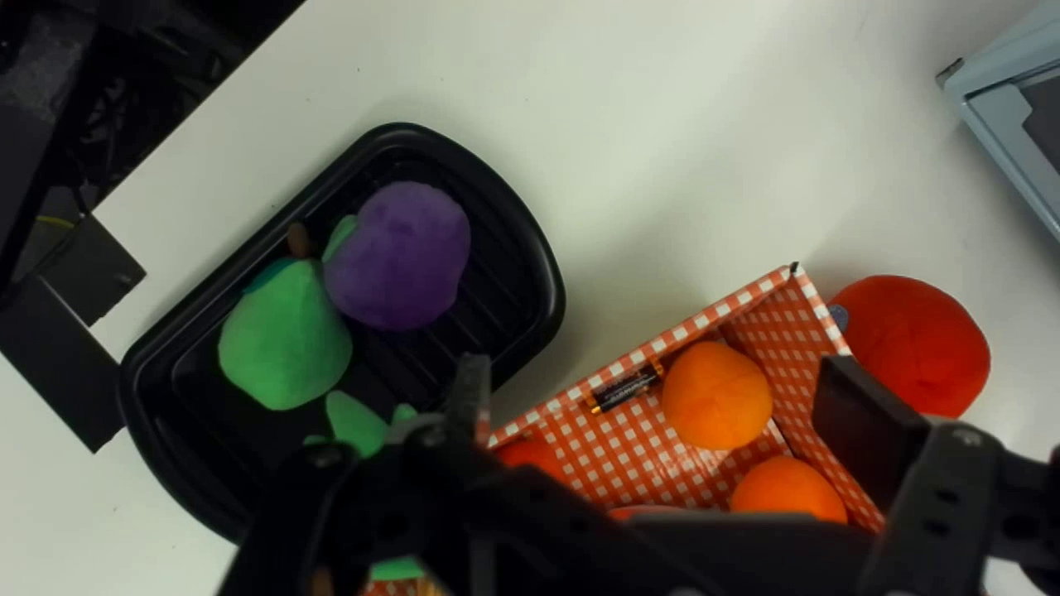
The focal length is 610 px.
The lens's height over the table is 36.2 centimetres.
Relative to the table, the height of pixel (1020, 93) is 6.5 centimetres.
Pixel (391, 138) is 3.1 centimetres above the table.
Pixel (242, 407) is 0.0 centimetres above the table.
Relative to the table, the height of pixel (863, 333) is 5.3 centimetres.
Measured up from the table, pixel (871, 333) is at 5.6 centimetres.
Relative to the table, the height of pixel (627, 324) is 0.0 centimetres.
